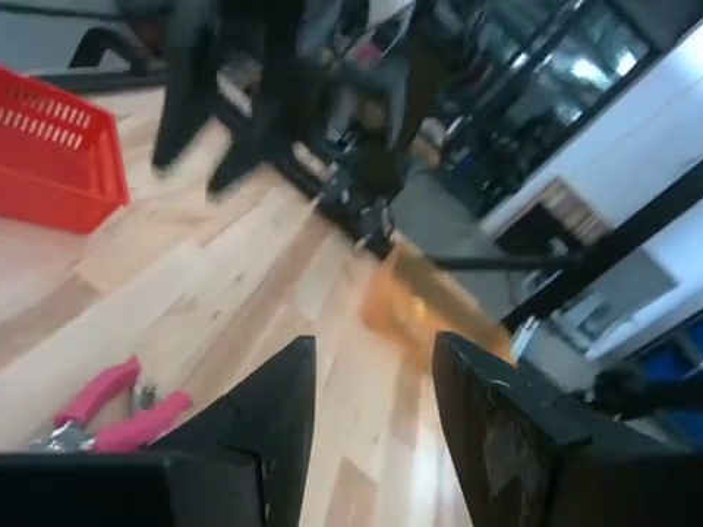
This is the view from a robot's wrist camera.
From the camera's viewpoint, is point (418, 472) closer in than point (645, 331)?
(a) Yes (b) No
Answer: a
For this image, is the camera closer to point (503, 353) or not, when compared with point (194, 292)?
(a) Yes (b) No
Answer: b
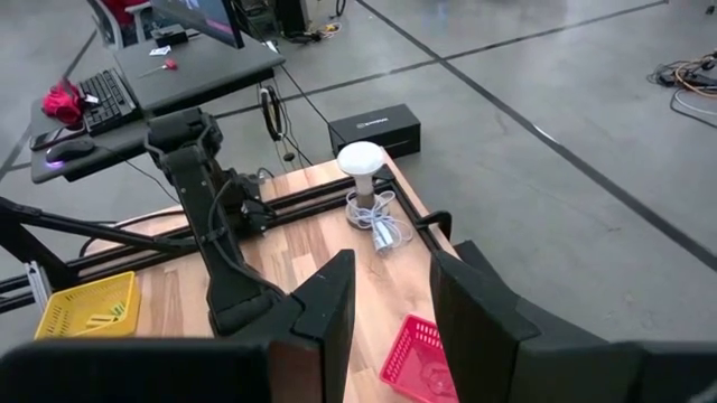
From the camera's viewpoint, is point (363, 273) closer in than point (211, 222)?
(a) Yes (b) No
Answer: b
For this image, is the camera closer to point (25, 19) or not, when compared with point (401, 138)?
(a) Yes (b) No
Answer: b
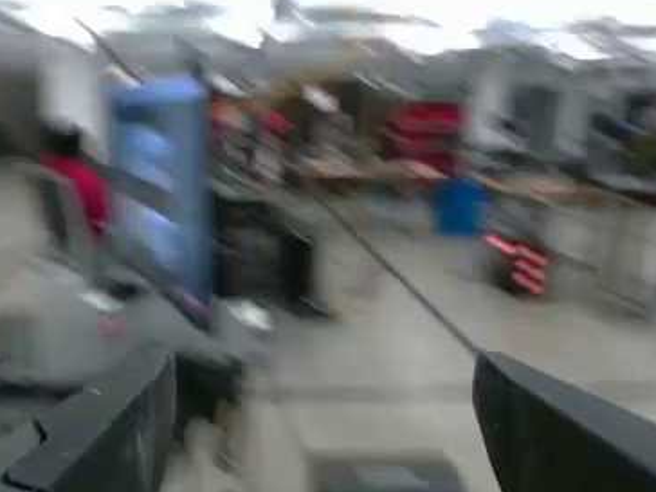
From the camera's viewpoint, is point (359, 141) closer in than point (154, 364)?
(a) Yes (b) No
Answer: b
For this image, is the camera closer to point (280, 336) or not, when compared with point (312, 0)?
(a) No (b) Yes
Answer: b
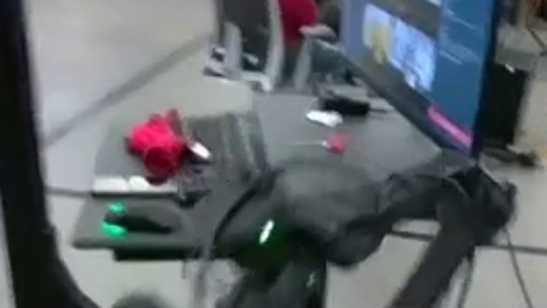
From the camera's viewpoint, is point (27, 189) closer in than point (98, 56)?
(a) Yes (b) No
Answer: a
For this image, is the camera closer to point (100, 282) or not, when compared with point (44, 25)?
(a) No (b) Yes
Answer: b
